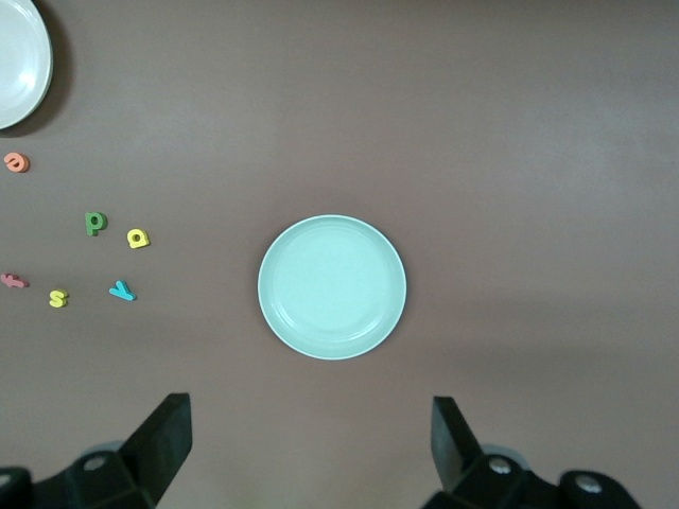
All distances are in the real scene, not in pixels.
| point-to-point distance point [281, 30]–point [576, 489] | 0.566 meters |
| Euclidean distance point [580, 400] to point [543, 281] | 0.188 meters |
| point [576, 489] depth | 0.094 meters |
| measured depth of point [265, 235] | 0.566 meters |
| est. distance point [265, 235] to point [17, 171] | 0.349 meters |
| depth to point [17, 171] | 0.554 meters |
